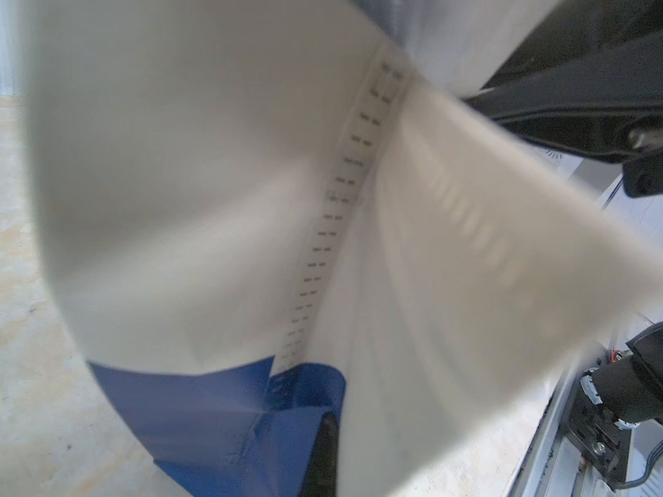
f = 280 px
[request] What is the distance between the camera and point column 88, row 455 in mm? Leave out the unit.
[reply] 174
[request] How much farther from the camera is point column 565, row 428 than point column 46, row 456 in mm? Leave out the unit.
[reply] 139
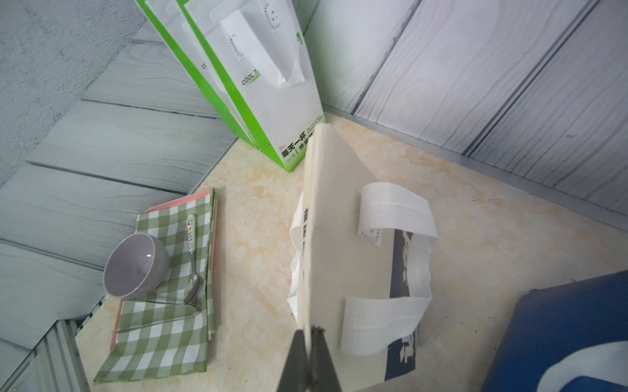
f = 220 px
[request] What is the distance between the camera and point column 156, row 275 in mm? Leave out the unit.
[reply] 393
[request] How much farther from the camera is point column 339, row 51 than point column 365, row 192 in mm? Leave out the unit.
[reply] 223
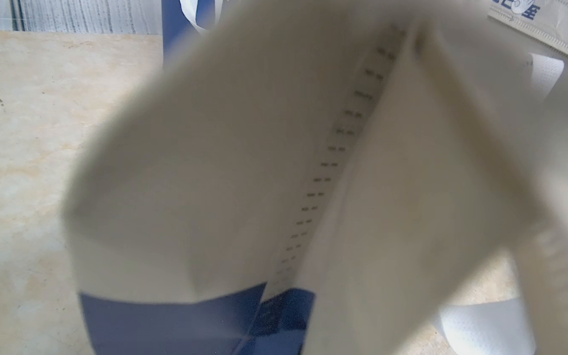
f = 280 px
[request] What is the distance between the camera and point column 547, row 64 in mm? Leave out the unit.
[reply] 212
